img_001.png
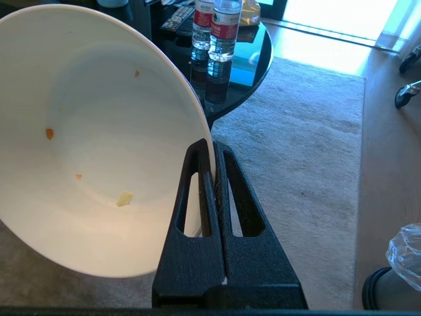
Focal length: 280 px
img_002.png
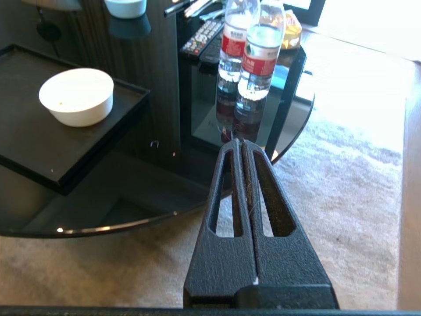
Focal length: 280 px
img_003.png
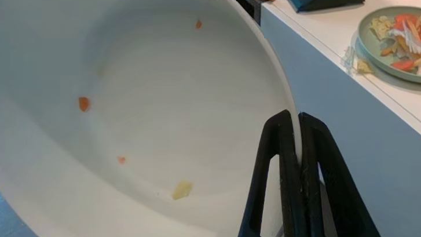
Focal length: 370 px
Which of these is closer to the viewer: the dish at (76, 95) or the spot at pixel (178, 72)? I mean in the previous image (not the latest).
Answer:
The dish at (76, 95).
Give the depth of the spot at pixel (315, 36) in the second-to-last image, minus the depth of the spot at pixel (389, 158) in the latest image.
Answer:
120 cm.
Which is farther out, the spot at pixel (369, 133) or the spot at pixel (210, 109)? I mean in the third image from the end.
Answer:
The spot at pixel (369, 133).
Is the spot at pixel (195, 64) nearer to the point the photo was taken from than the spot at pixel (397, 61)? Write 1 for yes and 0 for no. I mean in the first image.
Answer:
1
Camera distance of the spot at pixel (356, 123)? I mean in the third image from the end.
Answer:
134 cm.
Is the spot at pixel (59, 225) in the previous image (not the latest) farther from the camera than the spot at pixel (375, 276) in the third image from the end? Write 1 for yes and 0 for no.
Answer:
0
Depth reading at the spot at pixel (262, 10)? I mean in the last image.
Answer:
73 cm.
